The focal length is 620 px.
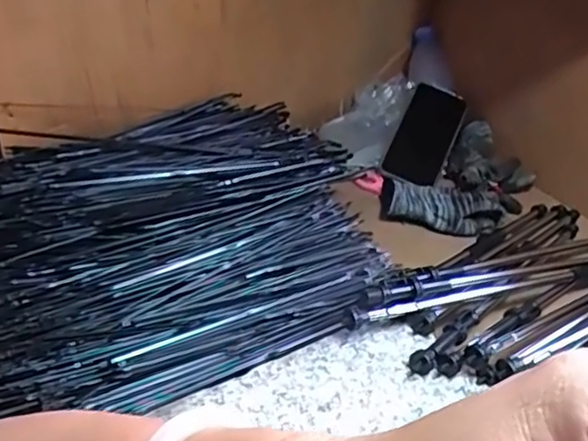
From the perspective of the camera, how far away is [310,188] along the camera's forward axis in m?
0.627

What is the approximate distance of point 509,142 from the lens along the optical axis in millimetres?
795

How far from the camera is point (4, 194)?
1.884 ft

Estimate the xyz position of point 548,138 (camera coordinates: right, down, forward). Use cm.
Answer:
(31.3, -10.1, 76.0)

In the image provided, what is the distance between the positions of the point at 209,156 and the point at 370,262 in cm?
20.0

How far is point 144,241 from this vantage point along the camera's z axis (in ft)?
1.870

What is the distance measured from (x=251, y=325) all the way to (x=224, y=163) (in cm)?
19.1

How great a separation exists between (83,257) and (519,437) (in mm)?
473

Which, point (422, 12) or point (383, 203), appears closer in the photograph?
point (383, 203)

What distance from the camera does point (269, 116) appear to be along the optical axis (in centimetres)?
72.5

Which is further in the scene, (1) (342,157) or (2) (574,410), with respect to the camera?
(1) (342,157)

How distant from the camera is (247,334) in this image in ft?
1.683

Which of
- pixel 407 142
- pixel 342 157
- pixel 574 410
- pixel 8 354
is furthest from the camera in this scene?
pixel 407 142

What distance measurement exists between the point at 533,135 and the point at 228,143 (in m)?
0.384

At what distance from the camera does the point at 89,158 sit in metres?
0.601

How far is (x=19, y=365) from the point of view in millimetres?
461

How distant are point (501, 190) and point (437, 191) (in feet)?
0.278

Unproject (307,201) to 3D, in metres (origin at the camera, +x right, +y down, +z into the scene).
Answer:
(0.013, -0.019, 0.610)

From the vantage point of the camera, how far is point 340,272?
56.9 cm

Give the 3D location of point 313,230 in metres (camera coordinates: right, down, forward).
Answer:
(0.019, 0.010, 0.589)

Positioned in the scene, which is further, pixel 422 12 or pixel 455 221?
pixel 422 12

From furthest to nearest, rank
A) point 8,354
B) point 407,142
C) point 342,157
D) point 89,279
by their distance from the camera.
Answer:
1. point 407,142
2. point 342,157
3. point 89,279
4. point 8,354

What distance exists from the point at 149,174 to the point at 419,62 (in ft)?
1.516
